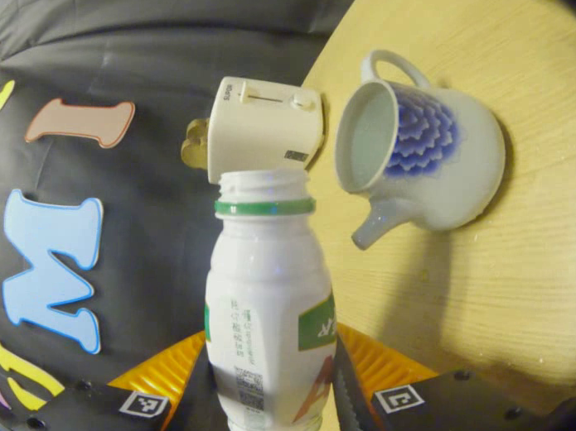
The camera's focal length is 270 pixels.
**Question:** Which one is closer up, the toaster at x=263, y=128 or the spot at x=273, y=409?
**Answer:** The spot at x=273, y=409, I think.

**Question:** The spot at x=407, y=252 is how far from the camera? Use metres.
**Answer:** It's 0.193 m away.

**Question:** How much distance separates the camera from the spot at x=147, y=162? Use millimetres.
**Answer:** Roughly 504 mm.

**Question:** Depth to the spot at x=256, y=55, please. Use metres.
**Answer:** Looks like 0.563 m.

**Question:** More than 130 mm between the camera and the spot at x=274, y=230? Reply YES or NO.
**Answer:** NO.

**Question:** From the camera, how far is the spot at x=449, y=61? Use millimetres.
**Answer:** Somewhere near 134 mm.

